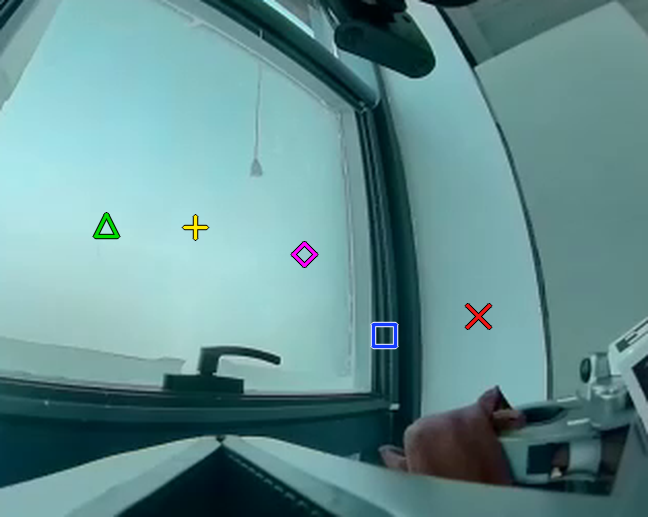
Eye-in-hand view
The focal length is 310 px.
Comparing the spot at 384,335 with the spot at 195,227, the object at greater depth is the spot at 384,335.
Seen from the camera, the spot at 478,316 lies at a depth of 26 in.
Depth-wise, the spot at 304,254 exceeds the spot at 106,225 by 12 in.
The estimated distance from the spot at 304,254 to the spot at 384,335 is 9 in.
